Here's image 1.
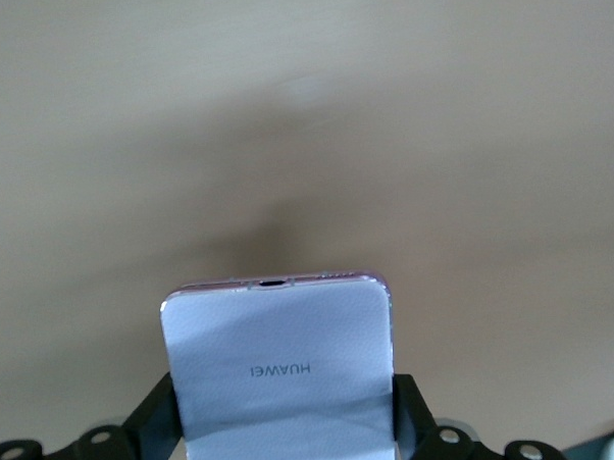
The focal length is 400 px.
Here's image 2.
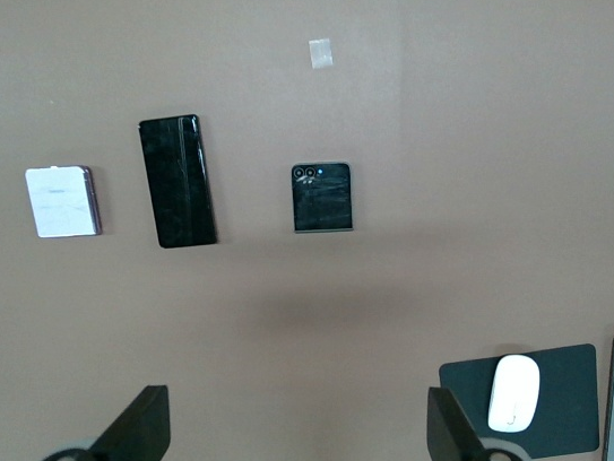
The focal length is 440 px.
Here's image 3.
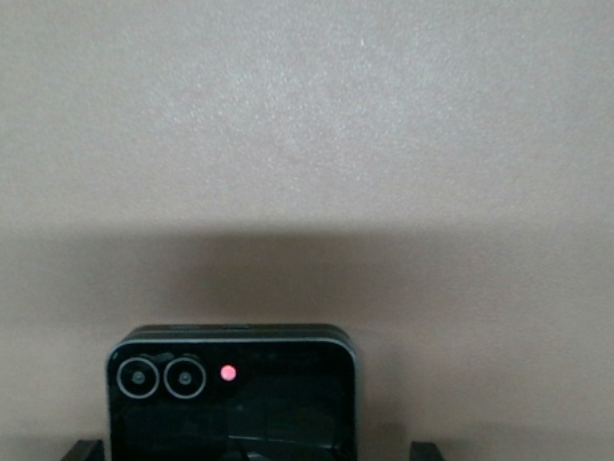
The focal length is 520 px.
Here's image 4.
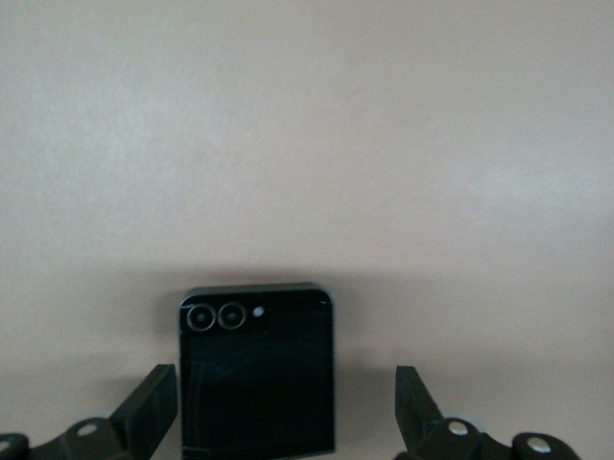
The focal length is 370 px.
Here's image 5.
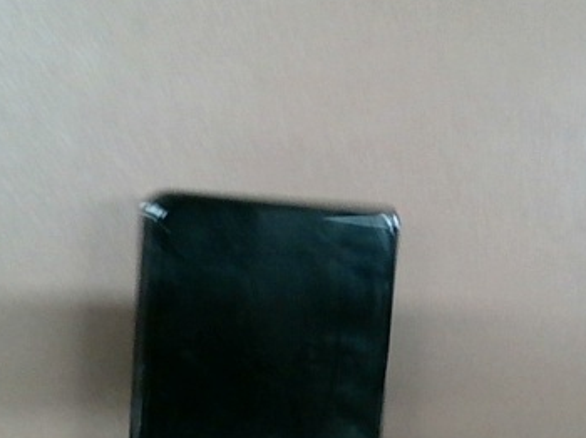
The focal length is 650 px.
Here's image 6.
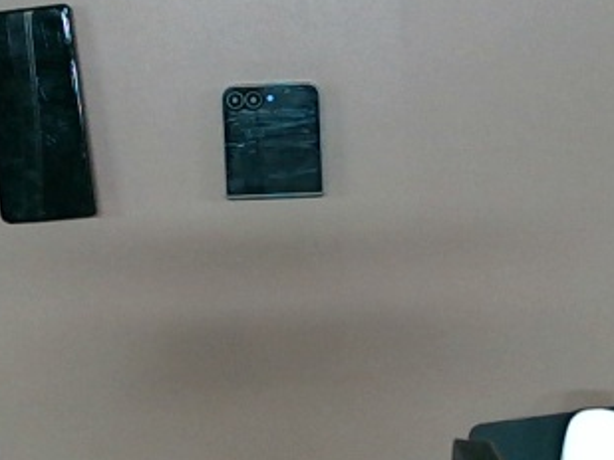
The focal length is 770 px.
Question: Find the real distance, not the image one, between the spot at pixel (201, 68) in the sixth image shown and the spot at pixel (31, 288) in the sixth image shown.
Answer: About 215 mm apart.

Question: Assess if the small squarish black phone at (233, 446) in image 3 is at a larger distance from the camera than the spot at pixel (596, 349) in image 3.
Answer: No.

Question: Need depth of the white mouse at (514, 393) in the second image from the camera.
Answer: Estimated at 549 mm.

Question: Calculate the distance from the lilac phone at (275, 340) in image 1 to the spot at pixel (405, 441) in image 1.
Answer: Around 53 mm.

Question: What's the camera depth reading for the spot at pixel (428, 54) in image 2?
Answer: 493 mm from the camera.

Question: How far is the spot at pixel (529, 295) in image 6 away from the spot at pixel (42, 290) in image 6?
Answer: Roughly 371 mm in a straight line.

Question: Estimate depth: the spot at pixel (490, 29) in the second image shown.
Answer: 483 mm, roughly.

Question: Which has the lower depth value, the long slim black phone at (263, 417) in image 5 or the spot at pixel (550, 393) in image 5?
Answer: The long slim black phone at (263, 417) in image 5, I think.

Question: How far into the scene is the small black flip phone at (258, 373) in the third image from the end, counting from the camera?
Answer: Looks like 149 mm.

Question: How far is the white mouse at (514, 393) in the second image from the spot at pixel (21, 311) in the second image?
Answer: They're about 655 mm apart.

